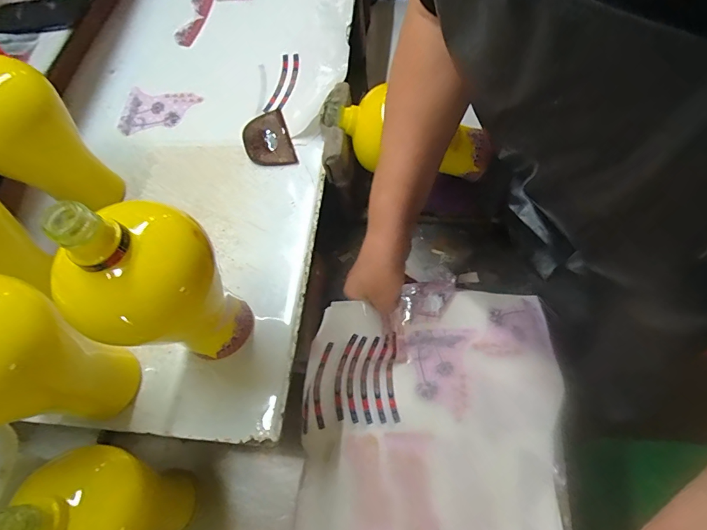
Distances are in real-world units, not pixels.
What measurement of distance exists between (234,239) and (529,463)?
1.379 ft

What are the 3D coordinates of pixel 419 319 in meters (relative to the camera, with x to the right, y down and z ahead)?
(0.083, 0.068, 0.505)

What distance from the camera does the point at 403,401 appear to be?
489 millimetres

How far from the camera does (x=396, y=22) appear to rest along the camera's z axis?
0.81 meters

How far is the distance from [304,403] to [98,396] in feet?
0.67

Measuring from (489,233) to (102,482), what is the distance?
51.3cm

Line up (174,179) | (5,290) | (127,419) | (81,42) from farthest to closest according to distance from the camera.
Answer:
1. (81,42)
2. (174,179)
3. (127,419)
4. (5,290)

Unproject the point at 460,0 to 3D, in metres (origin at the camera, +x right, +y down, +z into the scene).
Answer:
(0.068, -0.166, 0.255)

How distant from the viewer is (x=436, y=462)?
47.0 centimetres

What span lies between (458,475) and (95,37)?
82.9cm

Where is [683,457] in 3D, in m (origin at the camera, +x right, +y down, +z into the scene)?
(0.549, 0.321, 0.647)

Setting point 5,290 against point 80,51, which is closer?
point 5,290

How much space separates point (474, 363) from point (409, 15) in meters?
0.38

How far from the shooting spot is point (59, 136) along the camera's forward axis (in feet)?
1.46

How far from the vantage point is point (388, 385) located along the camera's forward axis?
0.50 meters

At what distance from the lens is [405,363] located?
1.654 ft

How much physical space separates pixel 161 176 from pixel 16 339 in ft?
0.94

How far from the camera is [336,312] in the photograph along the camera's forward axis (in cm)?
45.5

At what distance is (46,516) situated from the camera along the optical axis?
1.019 ft

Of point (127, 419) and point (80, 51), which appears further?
point (80, 51)

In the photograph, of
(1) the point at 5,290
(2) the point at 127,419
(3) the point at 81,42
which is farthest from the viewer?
(3) the point at 81,42

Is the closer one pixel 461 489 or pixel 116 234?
pixel 116 234

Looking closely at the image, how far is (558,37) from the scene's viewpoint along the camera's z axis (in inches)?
8.56
